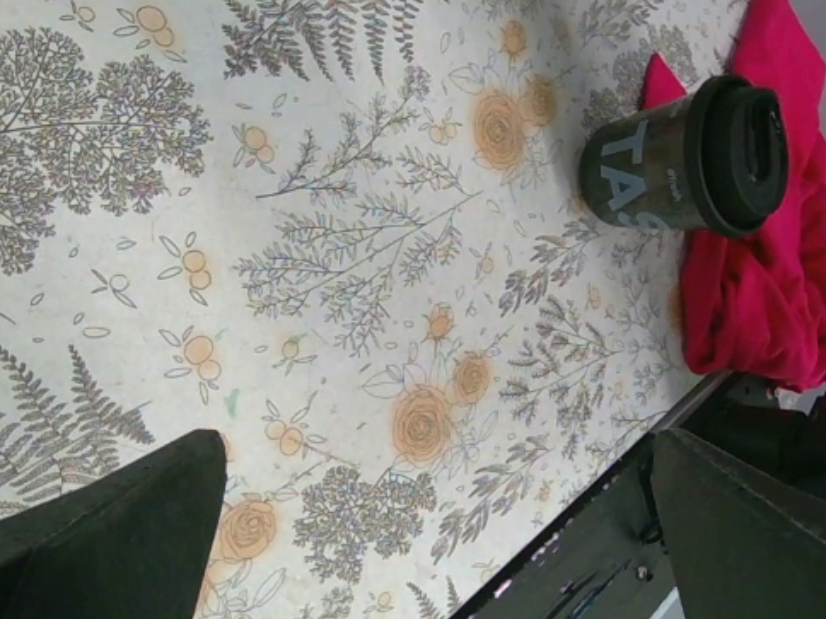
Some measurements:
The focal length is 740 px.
Question: Need depth of the pink cloth near (x=767, y=283) from the camera. (Unit: inches) Format: JSON
Answer: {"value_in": 22.0}

Question: Do you know how wide the black cup near (x=681, y=164) is? (Unit: inches) Format: JSON
Answer: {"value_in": 2.9}

Question: What's your best estimate of how long the black cup near (x=681, y=164) is? (Unit: inches) Format: JSON
Answer: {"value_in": 4.4}

Question: Estimate how far from the lens the black cup near (x=681, y=164) is. (Unit: inches) Format: JSON
Answer: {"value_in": 15.5}

